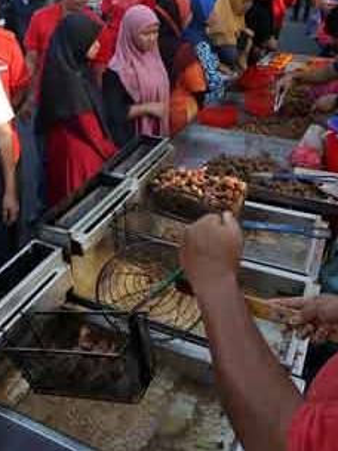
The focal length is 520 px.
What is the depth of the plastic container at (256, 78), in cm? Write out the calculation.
Endpoints: (237, 80), (280, 75)
Actual span ≈ 38.0 cm
Span in the image = √((280 - 237)² + (80 - 75)²) = 43 px
Distance = focal length × actual span / span in the image = 520 × 38.0 / 43 = 459.5 cm
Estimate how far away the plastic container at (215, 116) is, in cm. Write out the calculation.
Endpoints: (196, 116), (238, 116)
Actual span ≈ 29.8 cm
Span in the image = 238 - 196 = 42 px
Distance = focal length × actual span / span in the image = 520 × 29.8 / 42 = 369.0 cm
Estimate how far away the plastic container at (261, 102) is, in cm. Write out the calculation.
Endpoints: (243, 102), (275, 102)
Actual span ≈ 24.8 cm
Span in the image = 275 - 243 = 32 px
Distance = focal length × actual span / span in the image = 520 × 24.8 / 32 = 403.0 cm
